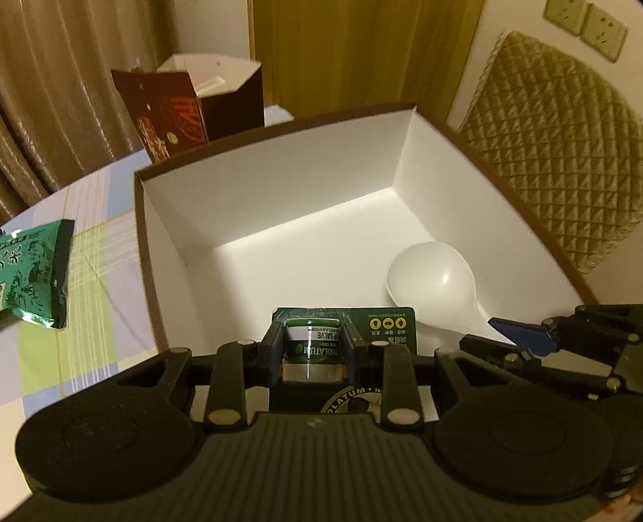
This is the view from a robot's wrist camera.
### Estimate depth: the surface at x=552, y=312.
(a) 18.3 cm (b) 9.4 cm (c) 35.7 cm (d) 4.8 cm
(a)

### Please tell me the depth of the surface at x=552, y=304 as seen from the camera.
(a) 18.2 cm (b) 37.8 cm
(a)

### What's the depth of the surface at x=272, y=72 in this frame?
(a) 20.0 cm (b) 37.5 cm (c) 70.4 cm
(b)

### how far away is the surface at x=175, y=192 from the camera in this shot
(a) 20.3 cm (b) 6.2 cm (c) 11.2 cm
(a)

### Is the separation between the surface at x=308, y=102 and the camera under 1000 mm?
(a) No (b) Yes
(b)

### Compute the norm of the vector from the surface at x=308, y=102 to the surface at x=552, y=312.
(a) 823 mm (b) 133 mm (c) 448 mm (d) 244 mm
(c)

